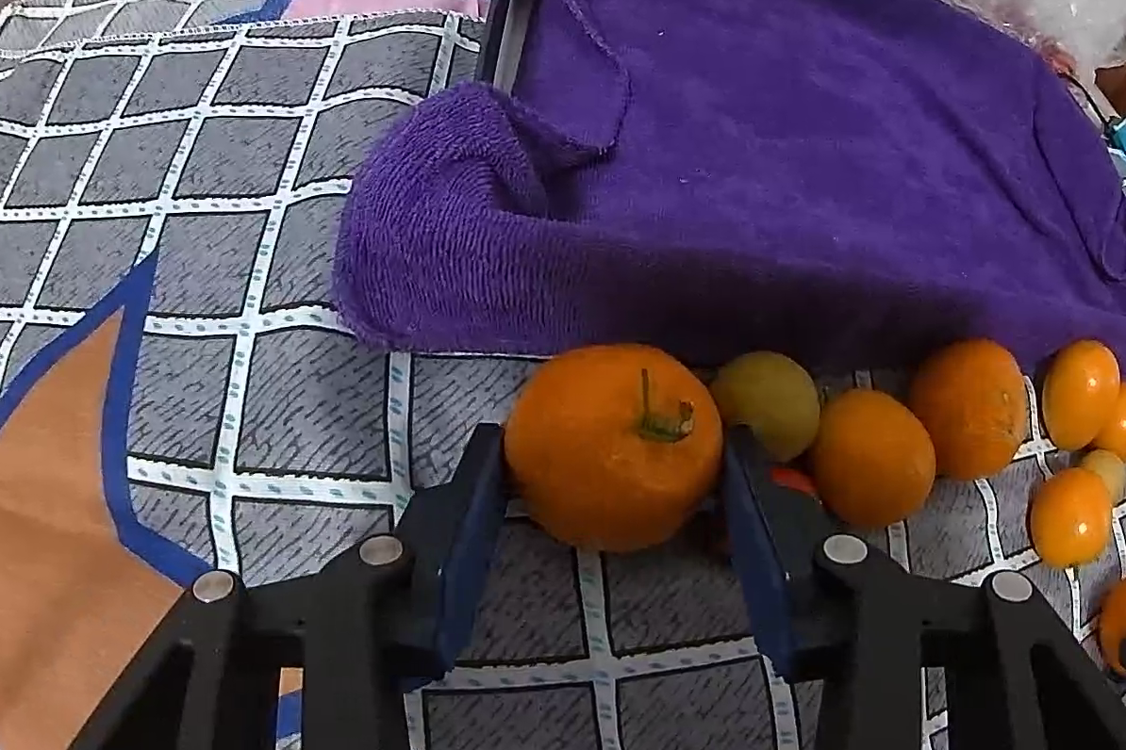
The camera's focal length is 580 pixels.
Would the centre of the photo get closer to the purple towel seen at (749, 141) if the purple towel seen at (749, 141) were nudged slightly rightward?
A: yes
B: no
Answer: B: no
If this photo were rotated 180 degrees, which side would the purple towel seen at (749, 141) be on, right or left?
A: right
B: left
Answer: B: left
